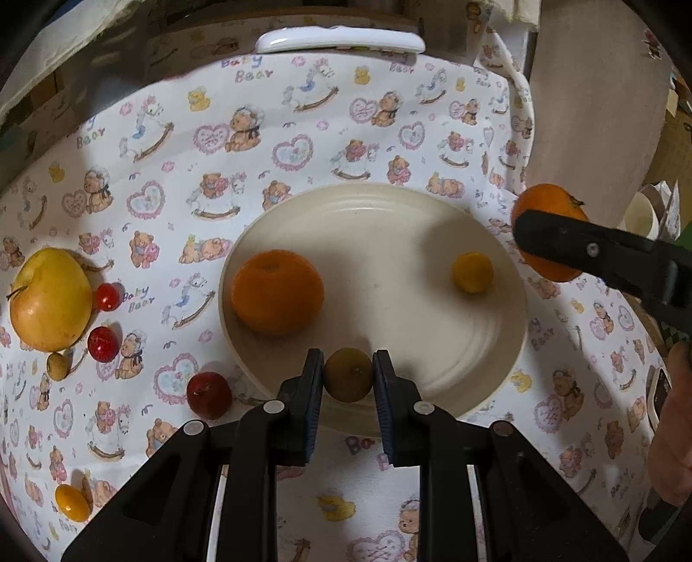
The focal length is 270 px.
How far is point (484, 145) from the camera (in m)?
0.27
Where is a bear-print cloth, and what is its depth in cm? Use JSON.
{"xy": [152, 188], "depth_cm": 16.1}
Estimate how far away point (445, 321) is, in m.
0.16
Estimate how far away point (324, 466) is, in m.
0.11
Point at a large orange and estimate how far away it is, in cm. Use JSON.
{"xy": [277, 289], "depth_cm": 12.8}
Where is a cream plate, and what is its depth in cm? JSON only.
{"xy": [383, 248], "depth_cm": 19.6}
